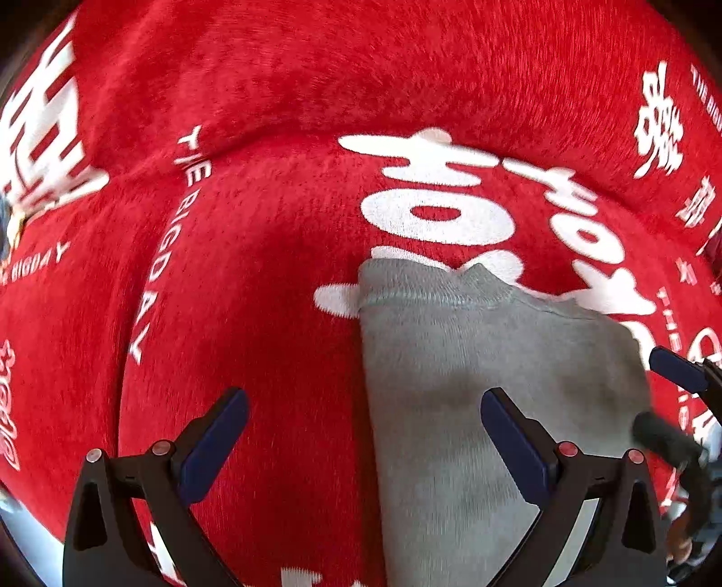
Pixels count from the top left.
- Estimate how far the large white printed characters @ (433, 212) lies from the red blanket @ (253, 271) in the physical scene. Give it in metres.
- About 0.148 metres apart.
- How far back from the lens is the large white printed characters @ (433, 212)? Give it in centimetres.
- The camera is 21.6 centimetres from the large white printed characters @ (433, 212).
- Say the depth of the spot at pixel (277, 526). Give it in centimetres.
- Around 11.8 centimetres.
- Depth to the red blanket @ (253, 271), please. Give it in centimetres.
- That's 18.3 centimetres.
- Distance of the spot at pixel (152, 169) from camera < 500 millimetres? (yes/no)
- Yes
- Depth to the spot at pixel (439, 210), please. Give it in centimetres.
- Roughly 21.8 centimetres from the viewpoint.
